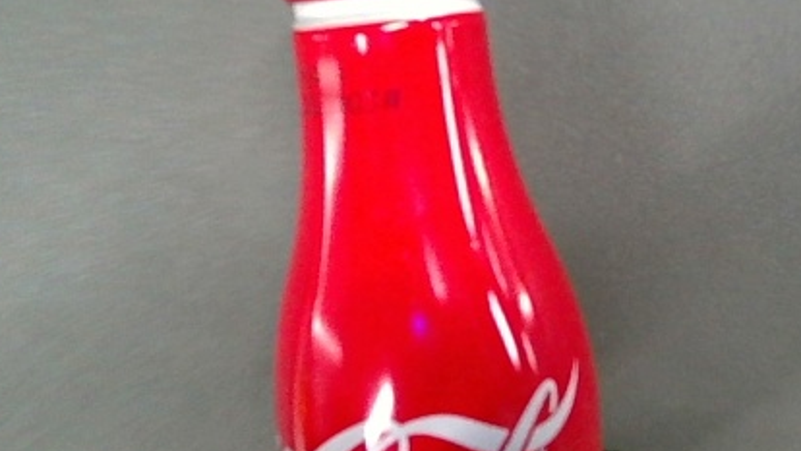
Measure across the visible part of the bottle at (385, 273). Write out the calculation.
Physical span ≈ 4.0 cm
Edge pixels: (290, 278), (560, 265)
Span in pixels = √((560 − 290)² + (278 − 265)²) = 270 px
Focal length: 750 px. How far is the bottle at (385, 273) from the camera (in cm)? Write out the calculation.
Depth = focal length × physical span ÷ span in pixels = 750 × 4.0 ÷ 270 = 11.1 cm
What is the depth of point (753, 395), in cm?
17.4
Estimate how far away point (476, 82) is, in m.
0.11
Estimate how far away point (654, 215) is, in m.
0.16
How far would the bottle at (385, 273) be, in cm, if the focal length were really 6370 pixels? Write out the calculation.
Depth = focal length × physical span ÷ span in pixels = 6370 × 4.0 ÷ 270 = 94.4 cm
